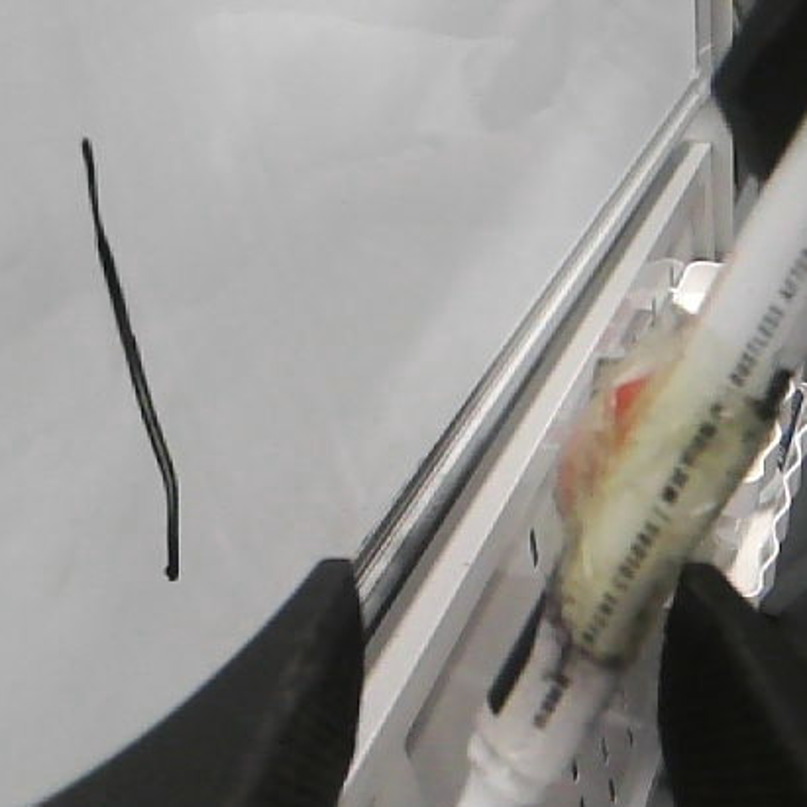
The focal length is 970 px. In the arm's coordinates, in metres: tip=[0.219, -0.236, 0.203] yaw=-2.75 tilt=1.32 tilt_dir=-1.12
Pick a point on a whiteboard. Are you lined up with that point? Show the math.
Whiteboard: pixel (360, 128)
Where the gripper would land, going straight down: (541, 734)
Gap right in the picture ≈ -0.043 m
Gap up in the picture ≈ 0.179 m
Picture right, in the arm's axes = (cos(yaw), sin(yaw)) = (cos(-2.75), sin(-2.75)) = (-0.924, -0.382)
Picture up, in the arm's axes = (-sin(yaw), cos(yaw)) = (0.382, -0.924)
Move = gap right · picture right + gap up · picture up = -0.043 · (-0.924, -0.382) + 0.179 · (0.382, -0.924) = (0.108, -0.149) m
New position = tip + move = (0.219, -0.236) + (0.108, -0.149) = (0.327, -0.385) m
Distance to move = √(0.108² + (-0.149)²) = 0.184 m
Lined up (within 0.02 m)? 0.184 ≥ 0.02, so no
